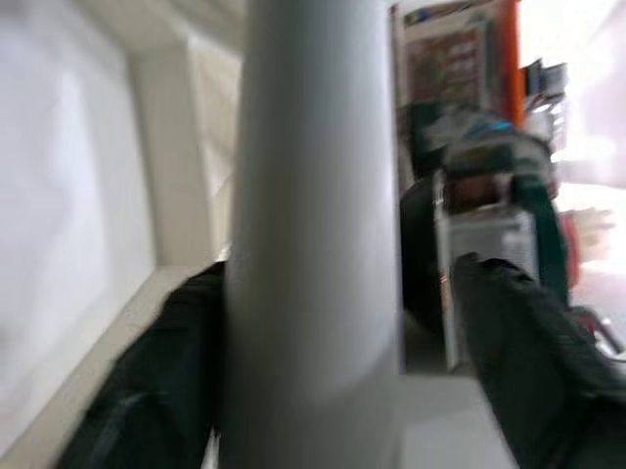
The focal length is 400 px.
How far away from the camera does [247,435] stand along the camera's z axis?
0.069m

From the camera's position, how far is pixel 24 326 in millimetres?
139

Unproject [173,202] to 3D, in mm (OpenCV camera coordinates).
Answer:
(-71, -14, 200)

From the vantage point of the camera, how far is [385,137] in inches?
3.15

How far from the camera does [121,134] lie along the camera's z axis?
0.173 meters

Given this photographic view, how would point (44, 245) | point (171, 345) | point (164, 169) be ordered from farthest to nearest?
1. point (164, 169)
2. point (44, 245)
3. point (171, 345)

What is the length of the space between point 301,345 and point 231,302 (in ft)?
0.052

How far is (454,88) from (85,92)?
997mm

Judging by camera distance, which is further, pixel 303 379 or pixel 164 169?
pixel 164 169

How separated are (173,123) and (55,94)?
5.3 centimetres

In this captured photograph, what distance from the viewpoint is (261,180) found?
0.073m

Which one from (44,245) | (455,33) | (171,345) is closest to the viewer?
(171,345)

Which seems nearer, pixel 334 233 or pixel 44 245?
pixel 334 233

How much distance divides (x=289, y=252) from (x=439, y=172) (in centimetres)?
82.2

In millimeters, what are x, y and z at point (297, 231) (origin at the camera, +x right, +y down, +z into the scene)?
(-3, 0, 72)

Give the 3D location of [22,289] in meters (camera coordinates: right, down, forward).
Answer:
(-0.102, 0.021, 0.139)

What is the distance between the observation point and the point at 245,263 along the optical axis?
0.242ft

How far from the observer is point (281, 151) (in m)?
0.073

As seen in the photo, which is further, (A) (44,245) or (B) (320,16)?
(A) (44,245)

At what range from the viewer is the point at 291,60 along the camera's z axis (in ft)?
0.247

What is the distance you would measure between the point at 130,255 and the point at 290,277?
139 millimetres

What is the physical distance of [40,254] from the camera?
5.73 inches

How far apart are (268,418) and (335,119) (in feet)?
0.180
